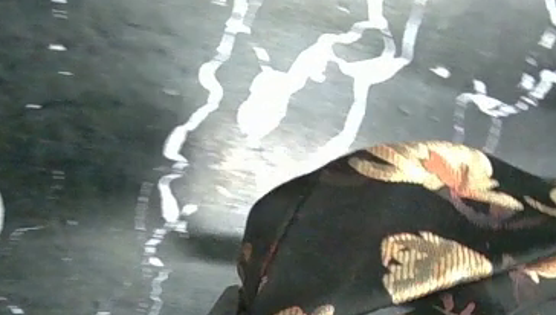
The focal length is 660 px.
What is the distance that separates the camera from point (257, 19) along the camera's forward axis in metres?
0.194

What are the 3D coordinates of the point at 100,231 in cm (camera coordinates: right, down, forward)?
(-5.4, 2.3, 20.0)

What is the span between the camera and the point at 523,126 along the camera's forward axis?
0.226 m

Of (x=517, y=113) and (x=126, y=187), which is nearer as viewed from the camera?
(x=126, y=187)

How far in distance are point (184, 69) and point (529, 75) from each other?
0.113m

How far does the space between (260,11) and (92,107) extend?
0.055m

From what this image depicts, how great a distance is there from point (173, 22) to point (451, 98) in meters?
0.092

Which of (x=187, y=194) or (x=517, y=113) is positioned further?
(x=517, y=113)

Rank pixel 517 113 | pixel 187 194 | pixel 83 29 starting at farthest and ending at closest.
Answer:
pixel 517 113, pixel 187 194, pixel 83 29

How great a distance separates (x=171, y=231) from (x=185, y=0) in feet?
0.227

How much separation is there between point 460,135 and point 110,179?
114 mm

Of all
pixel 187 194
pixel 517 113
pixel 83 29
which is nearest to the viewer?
pixel 83 29

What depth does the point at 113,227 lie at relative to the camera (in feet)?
0.657

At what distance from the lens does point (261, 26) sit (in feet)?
0.638

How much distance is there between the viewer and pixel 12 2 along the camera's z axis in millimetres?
176

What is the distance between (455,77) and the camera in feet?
0.705

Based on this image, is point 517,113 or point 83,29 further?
point 517,113

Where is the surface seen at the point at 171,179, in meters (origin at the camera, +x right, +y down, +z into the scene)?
(-0.032, 0.007, 0.201)

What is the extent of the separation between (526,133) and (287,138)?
8.4 cm

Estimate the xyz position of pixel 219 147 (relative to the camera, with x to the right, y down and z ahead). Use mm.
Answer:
(-18, -3, 201)

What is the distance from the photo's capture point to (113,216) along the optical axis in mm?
199

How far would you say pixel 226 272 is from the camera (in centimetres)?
21.5

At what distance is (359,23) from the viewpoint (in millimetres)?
201
